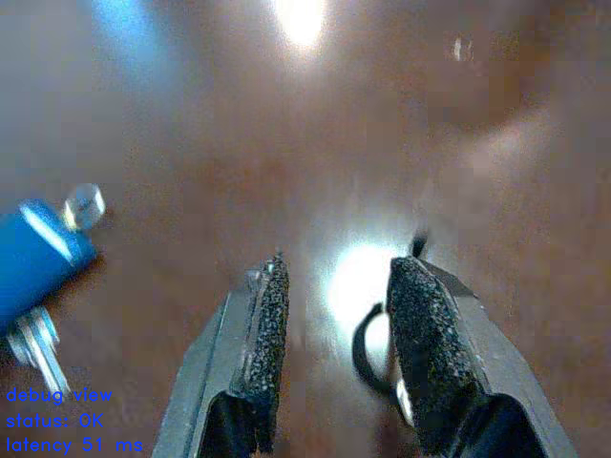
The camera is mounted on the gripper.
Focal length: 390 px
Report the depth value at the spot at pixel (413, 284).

9.6cm

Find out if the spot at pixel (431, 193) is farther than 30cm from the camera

no

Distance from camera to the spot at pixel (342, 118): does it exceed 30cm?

no

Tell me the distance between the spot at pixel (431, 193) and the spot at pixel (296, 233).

7.3cm

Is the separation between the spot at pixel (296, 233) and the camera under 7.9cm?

no

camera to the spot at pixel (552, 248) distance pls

17.1cm

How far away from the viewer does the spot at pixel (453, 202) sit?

19.3cm

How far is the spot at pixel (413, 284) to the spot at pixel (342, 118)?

17.5cm

